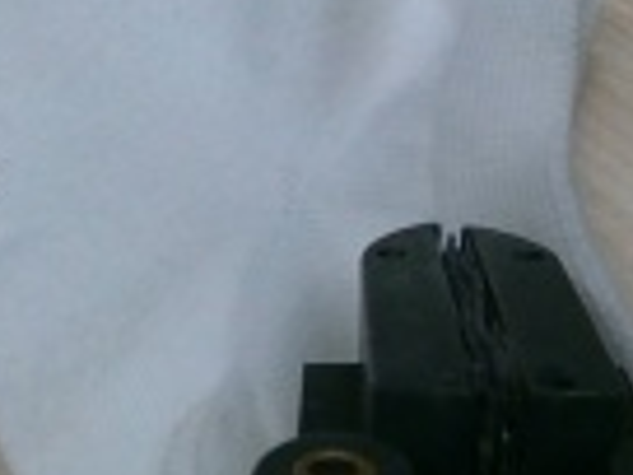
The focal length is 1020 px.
Along the camera's viewing axis, the sock at pixel 76,86 is 13.6 centimeters out.
Comparing the point at 546,104 with the point at 411,346, the nearer to the camera is the point at 411,346.
The point at 104,337 appears at a camera distance of 12.0 centimeters.
The point at 34,202 has a depth from the camera of 12.9 centimeters.
Comparing the point at 383,444 and the point at 109,300, the more distant object is the point at 109,300.
